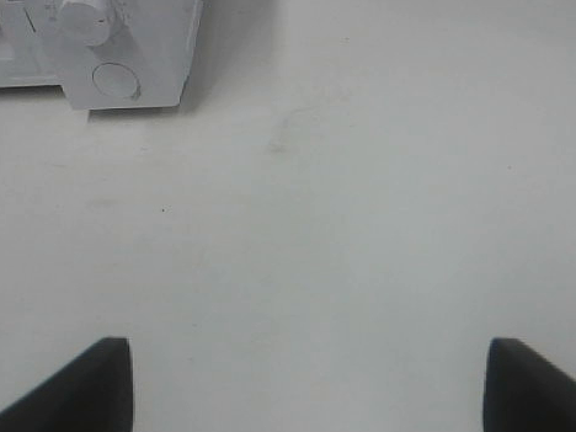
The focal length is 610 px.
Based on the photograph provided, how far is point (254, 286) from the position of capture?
16.42 inches

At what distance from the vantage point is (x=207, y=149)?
1.667ft

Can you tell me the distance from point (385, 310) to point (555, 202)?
15.6 cm

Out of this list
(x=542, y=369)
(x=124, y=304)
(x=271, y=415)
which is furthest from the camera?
(x=124, y=304)

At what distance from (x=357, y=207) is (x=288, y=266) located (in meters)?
0.072

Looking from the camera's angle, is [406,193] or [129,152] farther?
[129,152]

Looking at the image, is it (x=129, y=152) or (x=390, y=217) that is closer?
(x=390, y=217)

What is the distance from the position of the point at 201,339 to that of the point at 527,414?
312 mm

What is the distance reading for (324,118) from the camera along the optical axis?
0.522 metres

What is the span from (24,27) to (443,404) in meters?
0.394

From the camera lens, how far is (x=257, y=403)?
363 mm

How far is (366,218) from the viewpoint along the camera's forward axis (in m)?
0.447

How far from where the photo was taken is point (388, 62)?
56.5cm

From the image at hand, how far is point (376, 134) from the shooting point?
504mm

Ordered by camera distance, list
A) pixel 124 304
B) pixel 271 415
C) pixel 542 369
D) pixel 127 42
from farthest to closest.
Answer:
pixel 127 42, pixel 124 304, pixel 271 415, pixel 542 369

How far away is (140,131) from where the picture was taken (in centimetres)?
53.0

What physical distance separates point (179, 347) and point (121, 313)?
0.165 ft

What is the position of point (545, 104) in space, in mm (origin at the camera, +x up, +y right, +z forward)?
(94, 216, 512)

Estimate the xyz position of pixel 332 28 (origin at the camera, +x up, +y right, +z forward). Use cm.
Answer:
(18.4, 4.4, 60.5)

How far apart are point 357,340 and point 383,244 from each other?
0.078 m

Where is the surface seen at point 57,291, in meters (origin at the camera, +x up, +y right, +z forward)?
(-0.051, -0.158, 0.429)

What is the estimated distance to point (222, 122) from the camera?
0.529 meters
